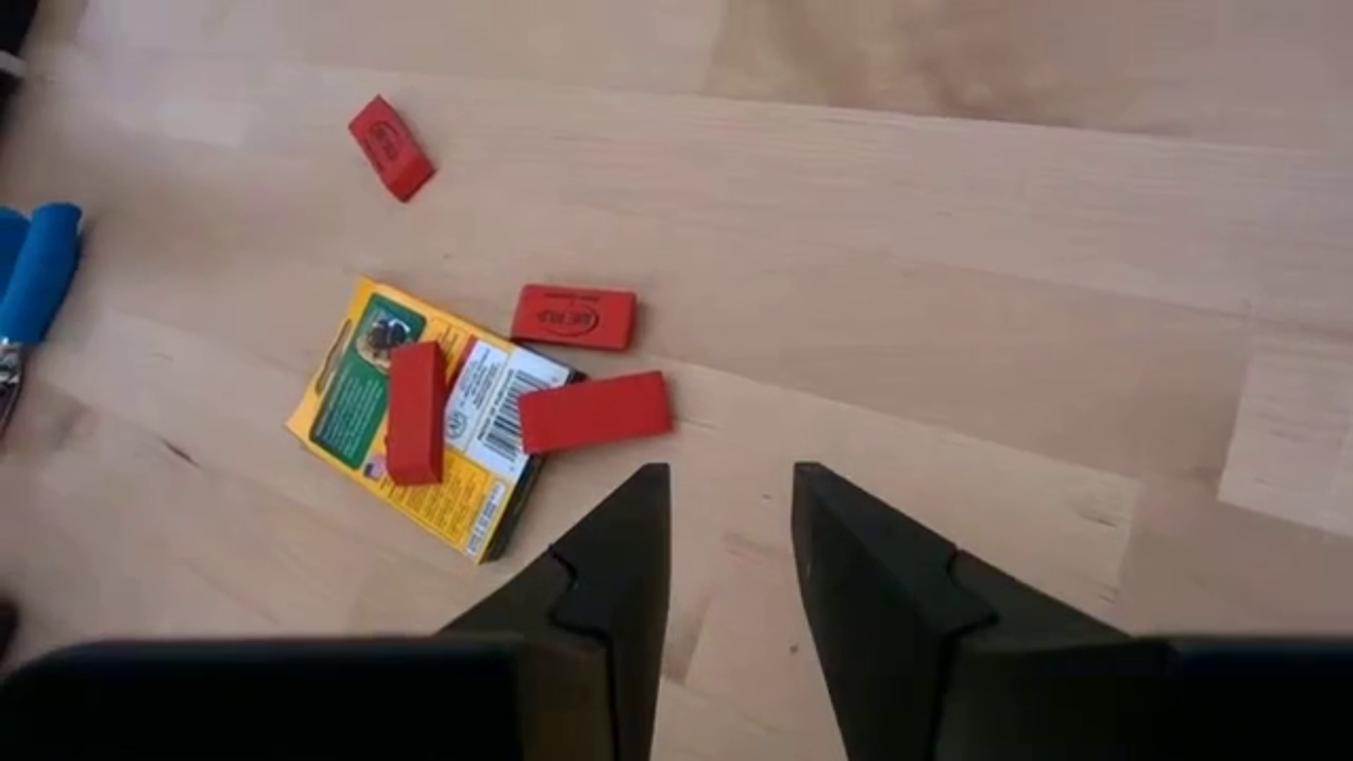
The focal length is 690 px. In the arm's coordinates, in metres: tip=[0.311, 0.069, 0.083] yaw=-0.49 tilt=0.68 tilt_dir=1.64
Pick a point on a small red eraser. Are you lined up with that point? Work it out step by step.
Small red eraser: pixel (588, 413)
Spot straight below the gripper: (846, 505)
Gap right in the image ~ -0.077 m
Gap up in the image ~ 0.030 m
Image right, in the arm's axes = (cos(yaw), sin(yaw)) = (cos(-0.49), sin(-0.49)) = (0.882, -0.471)
Image up, in the arm's axes = (-sin(yaw), cos(yaw)) = (0.471, 0.882)
Move = gap right * image right + gap up * image up = -0.077 * (0.882, -0.471) + 0.030 * (0.471, 0.882) = (-0.054, 0.063) m
Goal = tip + move = (0.311, 0.069) + (-0.054, 0.063) = (0.257, 0.132) m
Length of the move = sqrt((-0.054)**2 + 0.063**2) = 0.083 m
Lined up (within 0.02 m)? 0.083 >= 0.02, so no
